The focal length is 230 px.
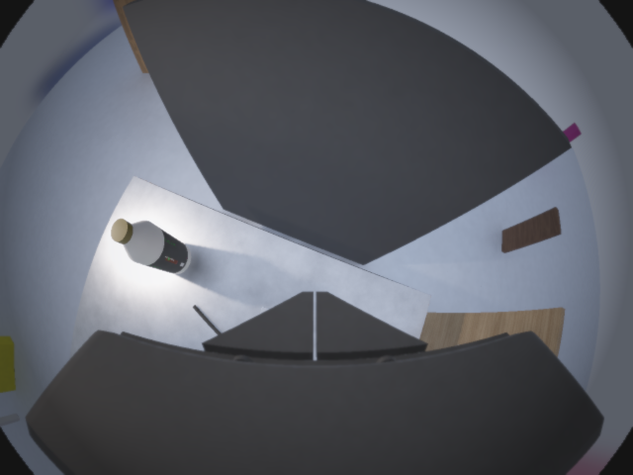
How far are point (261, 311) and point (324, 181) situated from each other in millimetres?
319

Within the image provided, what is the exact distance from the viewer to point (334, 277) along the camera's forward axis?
404mm

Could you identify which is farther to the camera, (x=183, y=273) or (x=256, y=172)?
(x=256, y=172)

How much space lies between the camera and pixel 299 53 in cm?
23.4

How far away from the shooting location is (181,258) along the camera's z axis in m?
0.337

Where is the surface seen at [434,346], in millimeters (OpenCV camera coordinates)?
(363, 336, 584)

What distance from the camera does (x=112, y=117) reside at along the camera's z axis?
1.127 metres

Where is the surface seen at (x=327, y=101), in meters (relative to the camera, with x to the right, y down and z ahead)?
(0.017, -0.203, 0.301)

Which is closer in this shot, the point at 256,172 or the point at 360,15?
the point at 360,15

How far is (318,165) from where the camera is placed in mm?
470

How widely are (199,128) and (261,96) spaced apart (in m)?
0.239

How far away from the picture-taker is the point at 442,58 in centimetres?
17.2

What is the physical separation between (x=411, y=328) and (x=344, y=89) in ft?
1.401

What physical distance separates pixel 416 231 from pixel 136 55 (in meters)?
2.421

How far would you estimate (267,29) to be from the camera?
0.203 m

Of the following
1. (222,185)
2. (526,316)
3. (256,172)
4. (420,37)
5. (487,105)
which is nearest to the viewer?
(420,37)

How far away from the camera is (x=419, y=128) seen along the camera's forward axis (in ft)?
0.927
